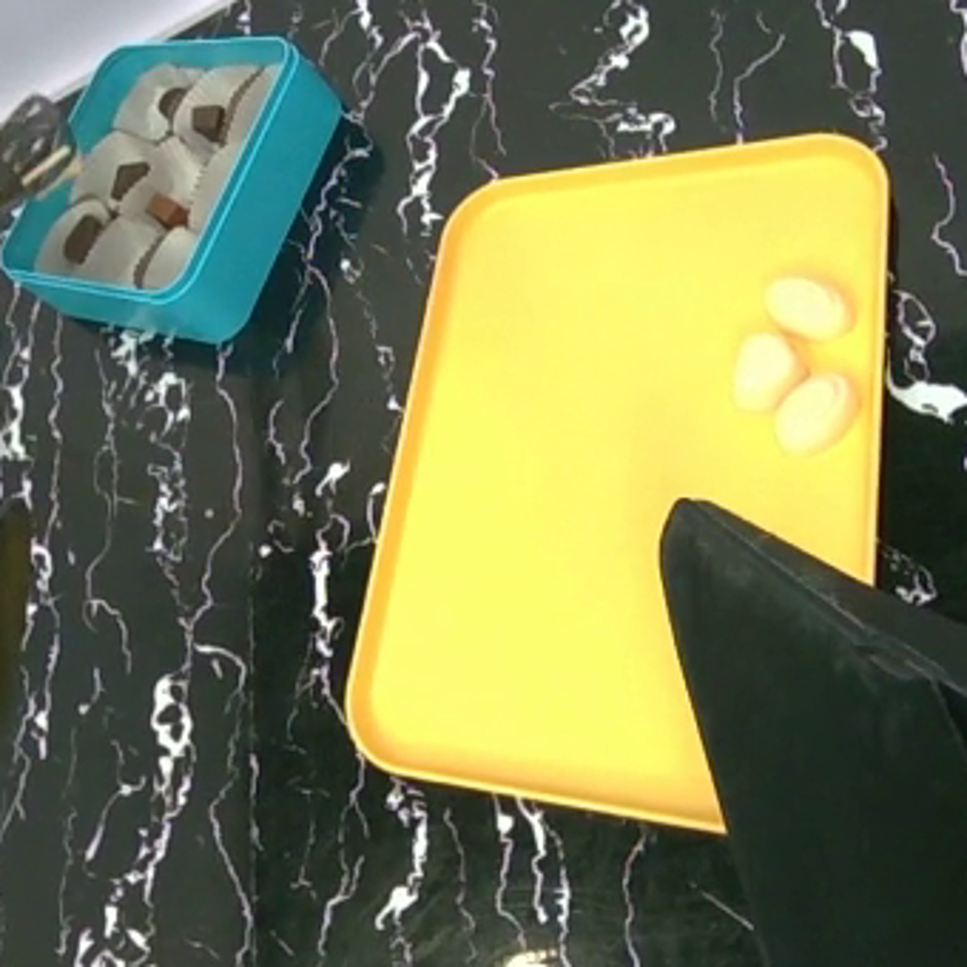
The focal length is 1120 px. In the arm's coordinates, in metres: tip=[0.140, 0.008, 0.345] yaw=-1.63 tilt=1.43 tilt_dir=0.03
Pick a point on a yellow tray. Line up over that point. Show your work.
Yellow tray: at (592, 308)
Where the gripper would land: (845, 846)
Offset right in the picture ≈ -0.063 m
Offset up in the picture ≈ 0.249 m
Picture right, in the arm's axes = (cos(yaw), sin(yaw)) = (cos(-1.63), sin(-1.63)) = (-0.059, -0.998)
Picture up, in the arm's axes = (-sin(yaw), cos(yaw)) = (0.998, -0.059)
Move = offset right × picture right + offset up × picture up = -0.063 × (-0.059, -0.998) + 0.249 × (0.998, -0.059) = (0.252, 0.048) m
Goal = tip + move = (0.140, 0.008) + (0.252, 0.048) = (0.392, 0.056) m
Length of the move = √(0.252² + 0.048²) = 0.257 m
Lined up before the move (within 0.02 m)? 0.257 ≥ 0.02, so no
